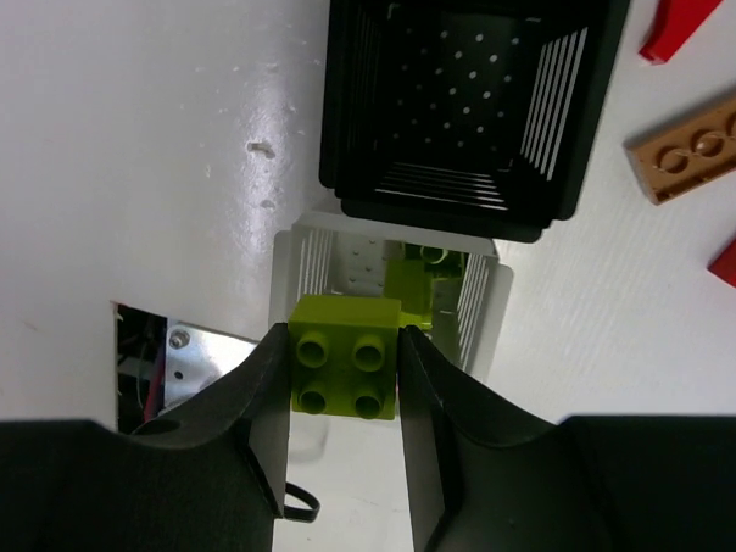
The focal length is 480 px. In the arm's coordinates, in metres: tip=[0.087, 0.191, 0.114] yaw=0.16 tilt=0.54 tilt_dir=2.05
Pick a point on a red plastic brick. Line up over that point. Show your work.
Red plastic brick: at (689, 0)
Where the gripper would land: (345, 335)
Offset right in the picture ≈ 0.128 m
Offset up in the picture ≈ 0.109 m
Picture right, in the arm's axes = (cos(yaw), sin(yaw)) = (cos(0.16), sin(0.16)) = (0.987, 0.159)
Picture up, in the arm's axes = (-sin(yaw), cos(yaw)) = (-0.159, 0.987)
Move = offset right * picture right + offset up * picture up = 0.128 * (0.987, 0.159) + 0.109 * (-0.159, 0.987) = (0.109, 0.128) m
Goal = tip + move = (0.087, 0.191) + (0.109, 0.128) = (0.196, 0.319) m
Distance to move = sqrt(0.109^2 + 0.128^2) = 0.168 m
Lined up before moving (within 0.02 m)? 0.168 >= 0.02, so no
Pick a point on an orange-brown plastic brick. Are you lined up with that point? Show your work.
Orange-brown plastic brick: at (693, 152)
Where the gripper would land: (345, 335)
Offset right in the picture ≈ 0.147 m
Offset up in the picture ≈ 0.044 m
Picture right, in the arm's axes = (cos(yaw), sin(yaw)) = (cos(0.16), sin(0.16)) = (0.987, 0.159)
Picture up, in the arm's axes = (-sin(yaw), cos(yaw)) = (-0.159, 0.987)
Move = offset right * picture right + offset up * picture up = 0.147 * (0.987, 0.159) + 0.044 * (-0.159, 0.987) = (0.138, 0.067) m
Goal = tip + move = (0.087, 0.191) + (0.138, 0.067) = (0.225, 0.258) m
Distance to move = sqrt(0.138^2 + 0.067^2) = 0.153 m
Lined up (within 0.02 m)? 0.153 >= 0.02, so no
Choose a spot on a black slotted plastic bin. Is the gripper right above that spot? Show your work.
Black slotted plastic bin: at (469, 76)
Where the gripper would land: (345, 335)
Offset right in the picture ≈ 0.038 m
Offset up in the picture ≈ 0.079 m
Picture right, in the arm's axes = (cos(yaw), sin(yaw)) = (cos(0.16), sin(0.16)) = (0.987, 0.159)
Picture up, in the arm's axes = (-sin(yaw), cos(yaw)) = (-0.159, 0.987)
Move = offset right * picture right + offset up * picture up = 0.038 * (0.987, 0.159) + 0.079 * (-0.159, 0.987) = (0.025, 0.084) m
Goal = tip + move = (0.087, 0.191) + (0.025, 0.084) = (0.112, 0.275) m
Distance to move = sqrt(0.025^2 + 0.084^2) = 0.088 m
Lined up (within 0.02 m)? 0.088 >= 0.02, so no
